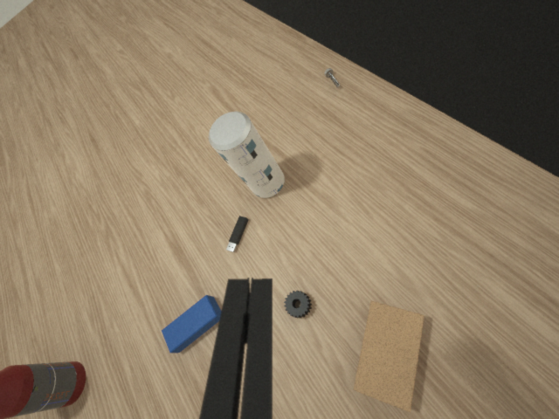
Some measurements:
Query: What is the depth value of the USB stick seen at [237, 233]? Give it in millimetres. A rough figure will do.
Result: 424 millimetres.
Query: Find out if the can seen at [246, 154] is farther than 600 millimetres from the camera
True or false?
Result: False.
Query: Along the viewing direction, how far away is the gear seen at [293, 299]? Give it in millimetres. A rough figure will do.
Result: 358 millimetres.
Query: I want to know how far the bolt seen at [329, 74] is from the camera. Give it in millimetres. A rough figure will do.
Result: 486 millimetres.
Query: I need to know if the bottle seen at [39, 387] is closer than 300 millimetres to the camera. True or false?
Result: False.
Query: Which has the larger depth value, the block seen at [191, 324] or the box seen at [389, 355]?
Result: The block.
